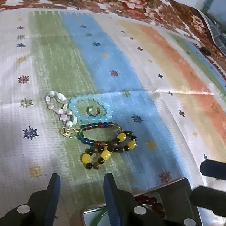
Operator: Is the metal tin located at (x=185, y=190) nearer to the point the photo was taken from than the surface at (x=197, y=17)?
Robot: yes
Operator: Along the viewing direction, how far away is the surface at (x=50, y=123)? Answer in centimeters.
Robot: 25cm
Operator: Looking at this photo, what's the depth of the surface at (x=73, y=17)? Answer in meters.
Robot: 0.51m
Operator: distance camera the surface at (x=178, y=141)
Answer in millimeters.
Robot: 318mm
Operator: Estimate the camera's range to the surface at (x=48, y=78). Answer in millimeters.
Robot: 298mm
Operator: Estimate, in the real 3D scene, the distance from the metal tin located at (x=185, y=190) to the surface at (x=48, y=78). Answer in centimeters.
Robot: 29cm
